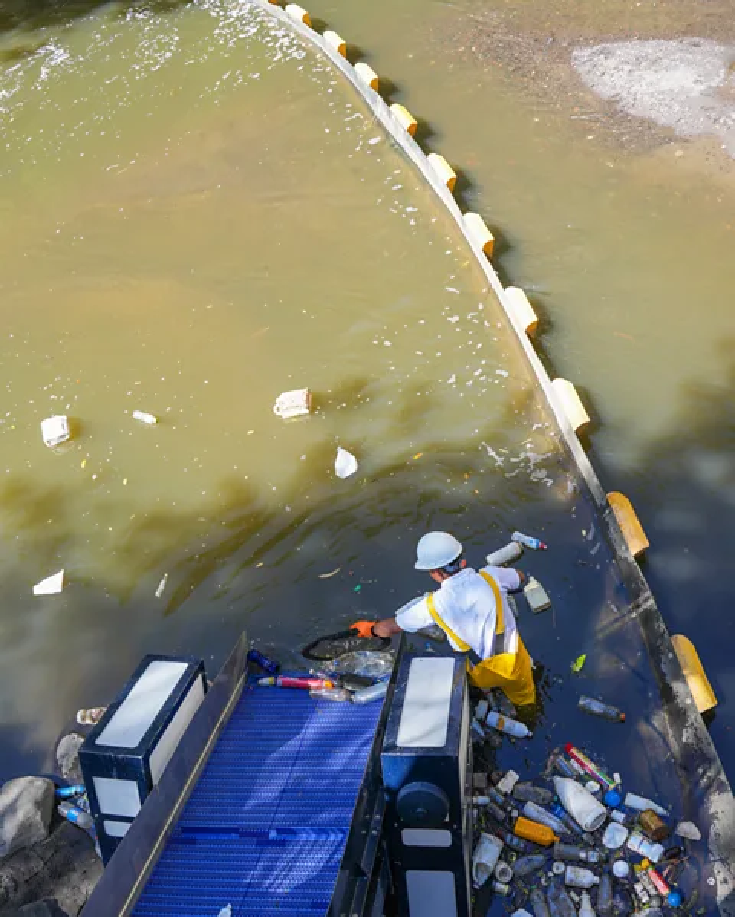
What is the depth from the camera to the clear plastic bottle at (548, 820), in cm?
518.4
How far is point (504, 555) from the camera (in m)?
6.684
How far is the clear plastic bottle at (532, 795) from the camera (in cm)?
531.6
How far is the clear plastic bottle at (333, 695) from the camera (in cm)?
545.3
